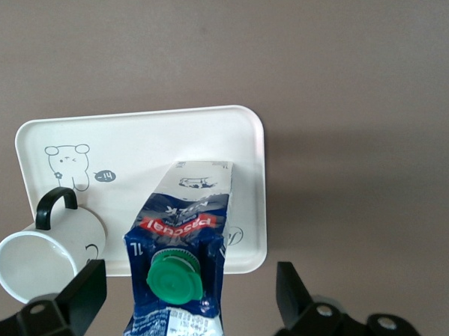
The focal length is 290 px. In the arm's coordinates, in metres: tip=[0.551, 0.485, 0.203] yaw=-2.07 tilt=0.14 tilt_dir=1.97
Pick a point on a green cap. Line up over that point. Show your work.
Green cap: at (174, 280)
Where the gripper would land: (196, 258)
Offset right in the image: about -0.013 m
Offset up in the image: about -0.010 m
Image right, in the arm's axes = (cos(yaw), sin(yaw)) = (cos(-2.07), sin(-2.07)) = (-0.479, -0.878)
Image up, in the arm's axes = (-sin(yaw), cos(yaw)) = (0.878, -0.479)
Move = offset right * image right + offset up * image up = -0.013 * (-0.479, -0.878) + (-0.010) * (0.878, -0.479) = (-0.003, 0.016) m
Goal = tip + move = (0.551, 0.485) + (-0.003, 0.016) = (0.548, 0.501) m
Length of the move = sqrt((-0.003)^2 + 0.016^2) = 0.016 m
Lined up already (within 0.02 m)? 0.016 < 0.02, so yes
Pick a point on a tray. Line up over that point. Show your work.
Tray: at (115, 158)
Where the gripper would land: (196, 258)
Offset right in the image: about -0.128 m
Offset up in the image: about 0.021 m
Image right, in the arm's axes = (cos(yaw), sin(yaw)) = (cos(-2.07), sin(-2.07)) = (-0.479, -0.878)
Image up, in the arm's axes = (-sin(yaw), cos(yaw)) = (0.878, -0.479)
Move = offset right * image right + offset up * image up = -0.128 * (-0.479, -0.878) + 0.021 * (0.878, -0.479) = (0.080, 0.102) m
Goal = tip + move = (0.551, 0.485) + (0.080, 0.102) = (0.631, 0.587) m
Length of the move = sqrt(0.080^2 + 0.102^2) = 0.130 m
Lined up already (within 0.02 m)? 0.130 >= 0.02, so no
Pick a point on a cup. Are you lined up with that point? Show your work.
Cup: at (39, 259)
Where the gripper would land: (196, 258)
Offset right in the image: about -0.225 m
Offset up in the image: about -0.103 m
Image right, in the arm's axes = (cos(yaw), sin(yaw)) = (cos(-2.07), sin(-2.07)) = (-0.479, -0.878)
Image up, in the arm's axes = (-sin(yaw), cos(yaw)) = (0.878, -0.479)
Move = offset right * image right + offset up * image up = -0.225 * (-0.479, -0.878) + (-0.103) * (0.878, -0.479) = (0.017, 0.247) m
Goal = tip + move = (0.551, 0.485) + (0.017, 0.247) = (0.568, 0.732) m
Length of the move = sqrt(0.017^2 + 0.247^2) = 0.248 m
Lined up (within 0.02 m)? 0.248 >= 0.02, so no
